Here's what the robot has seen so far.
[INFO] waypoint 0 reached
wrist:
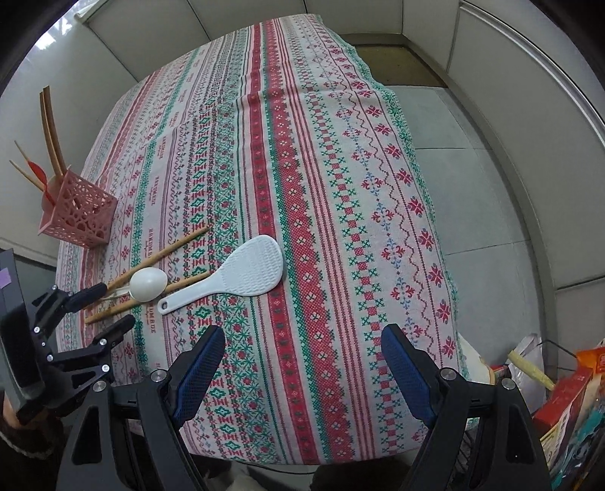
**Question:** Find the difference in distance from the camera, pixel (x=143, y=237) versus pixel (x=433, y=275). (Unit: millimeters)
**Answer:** Relative to the camera, pixel (x=143, y=237) is deeper than pixel (x=433, y=275) by 61 millimeters.

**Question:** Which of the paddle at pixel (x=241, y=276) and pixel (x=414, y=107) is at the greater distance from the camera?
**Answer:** Looking at the paddle at pixel (x=241, y=276) and pixel (x=414, y=107), the one further back is pixel (x=414, y=107).

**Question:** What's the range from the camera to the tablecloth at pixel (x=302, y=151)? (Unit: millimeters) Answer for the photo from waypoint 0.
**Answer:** Measured from the camera, the tablecloth at pixel (x=302, y=151) is 200 millimeters away.

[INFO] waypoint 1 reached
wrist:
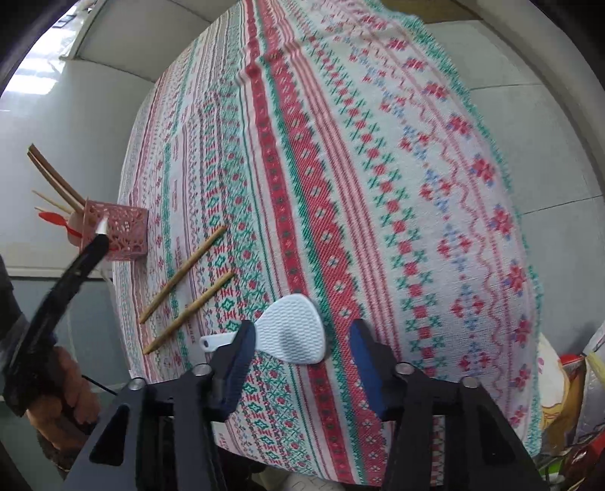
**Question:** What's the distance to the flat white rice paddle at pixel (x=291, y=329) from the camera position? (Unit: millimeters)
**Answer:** In camera coordinates, the flat white rice paddle at pixel (x=291, y=329) has a depth of 143 millimeters.

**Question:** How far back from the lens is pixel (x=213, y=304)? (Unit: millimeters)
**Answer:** The photo places pixel (x=213, y=304) at a depth of 190 millimeters.

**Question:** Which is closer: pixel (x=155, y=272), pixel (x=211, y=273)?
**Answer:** Pixel (x=155, y=272) and pixel (x=211, y=273) differ in depth, and the closer of them is pixel (x=211, y=273).

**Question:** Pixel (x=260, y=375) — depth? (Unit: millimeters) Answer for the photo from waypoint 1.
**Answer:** Pixel (x=260, y=375) is at a depth of 162 millimeters.

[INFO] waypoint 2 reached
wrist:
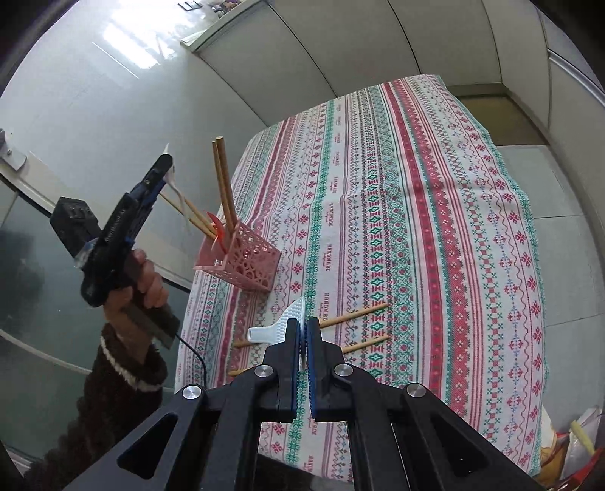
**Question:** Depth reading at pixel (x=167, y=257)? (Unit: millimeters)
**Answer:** Looking through the camera, pixel (x=167, y=257) is about 495 millimeters away.

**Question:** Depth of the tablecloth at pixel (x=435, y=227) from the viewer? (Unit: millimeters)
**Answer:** Seen from the camera, the tablecloth at pixel (x=435, y=227) lies at a depth of 255 millimeters.

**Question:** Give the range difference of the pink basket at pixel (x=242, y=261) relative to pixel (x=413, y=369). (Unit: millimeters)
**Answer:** Depth-wise, the pink basket at pixel (x=242, y=261) exceeds pixel (x=413, y=369) by 98 millimeters.

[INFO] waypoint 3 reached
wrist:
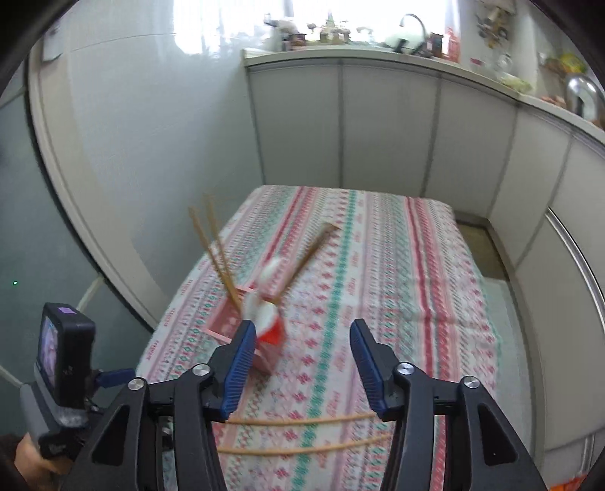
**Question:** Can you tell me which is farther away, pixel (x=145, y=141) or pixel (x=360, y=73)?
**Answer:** Given pixel (x=145, y=141) and pixel (x=360, y=73), the farther one from the lens is pixel (x=360, y=73).

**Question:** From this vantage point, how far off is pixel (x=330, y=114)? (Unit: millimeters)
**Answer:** Measured from the camera, pixel (x=330, y=114) is 835 millimeters away.

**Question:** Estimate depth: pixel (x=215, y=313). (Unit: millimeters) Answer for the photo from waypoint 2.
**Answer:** Pixel (x=215, y=313) is at a depth of 404 millimeters.

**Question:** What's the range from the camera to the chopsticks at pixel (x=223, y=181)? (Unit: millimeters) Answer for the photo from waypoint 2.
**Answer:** The photo places the chopsticks at pixel (x=223, y=181) at a depth of 240 millimeters.

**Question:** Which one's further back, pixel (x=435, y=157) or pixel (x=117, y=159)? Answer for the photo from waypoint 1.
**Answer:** Of pixel (x=435, y=157) and pixel (x=117, y=159), the more remote from the camera is pixel (x=117, y=159).

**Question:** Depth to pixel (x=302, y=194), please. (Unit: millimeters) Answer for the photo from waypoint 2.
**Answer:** By my estimate, pixel (x=302, y=194) is 414 millimeters from the camera.

